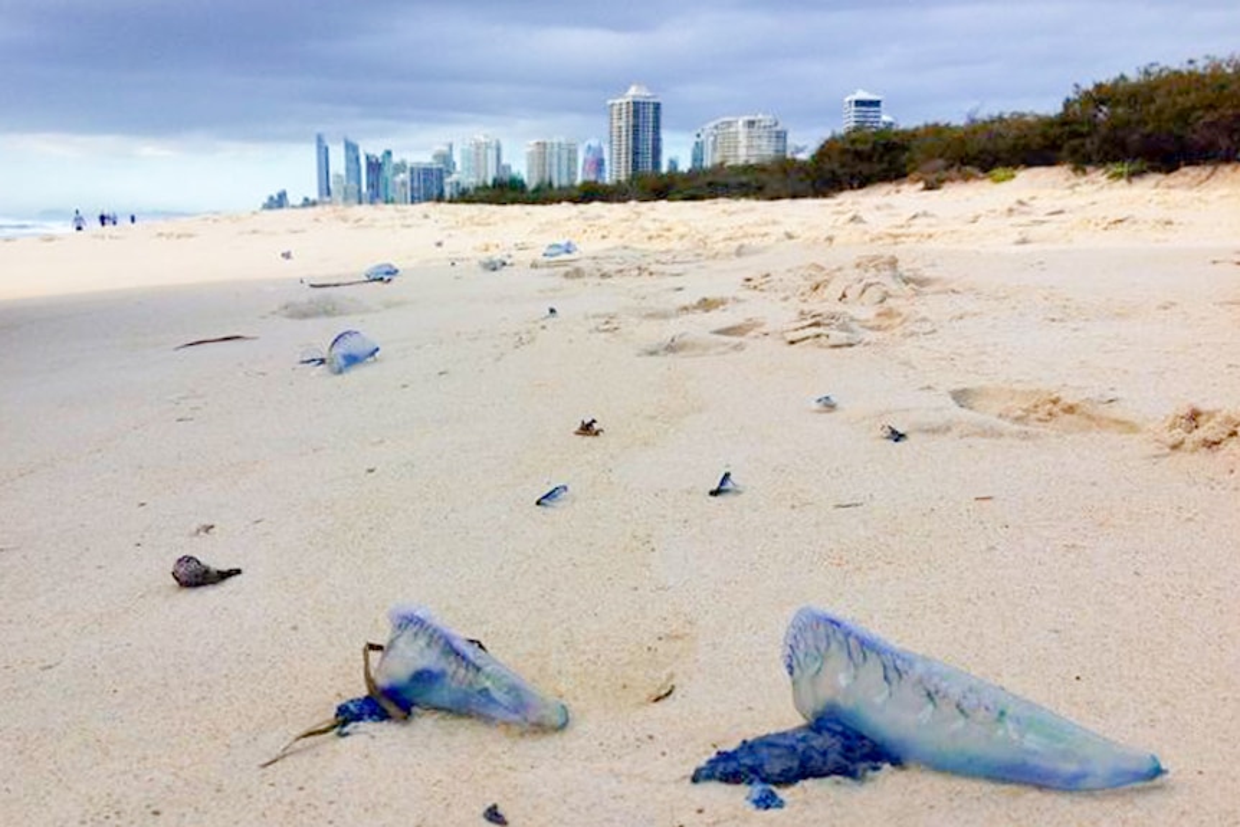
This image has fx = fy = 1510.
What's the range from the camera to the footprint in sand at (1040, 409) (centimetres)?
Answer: The footprint in sand at (1040, 409) sits about 126.4cm away.
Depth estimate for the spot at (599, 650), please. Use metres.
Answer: Depth: 1.033m.
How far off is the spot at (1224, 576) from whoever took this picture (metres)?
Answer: About 1.056m.
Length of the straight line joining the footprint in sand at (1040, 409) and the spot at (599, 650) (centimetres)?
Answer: The distance is about 46.4cm.
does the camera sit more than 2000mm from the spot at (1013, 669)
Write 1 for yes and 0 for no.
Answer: 0
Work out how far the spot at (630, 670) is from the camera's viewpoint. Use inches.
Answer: Its depth is about 40.2in.
